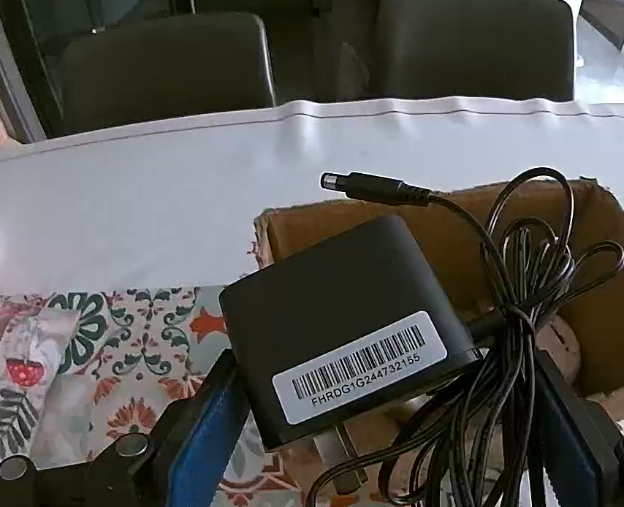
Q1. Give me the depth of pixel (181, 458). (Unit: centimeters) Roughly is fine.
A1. Pixel (181, 458) sits about 8 cm away.

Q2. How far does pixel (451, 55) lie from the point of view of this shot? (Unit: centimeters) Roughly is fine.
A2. Pixel (451, 55) sits about 70 cm away.

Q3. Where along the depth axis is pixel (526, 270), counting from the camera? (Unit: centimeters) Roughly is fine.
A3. About 11 cm from the camera.

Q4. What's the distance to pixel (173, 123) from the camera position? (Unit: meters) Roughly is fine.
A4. About 0.61 m from the camera.

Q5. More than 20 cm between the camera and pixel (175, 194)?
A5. yep

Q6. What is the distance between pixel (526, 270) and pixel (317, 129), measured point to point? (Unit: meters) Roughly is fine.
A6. I'd say 0.49 m.

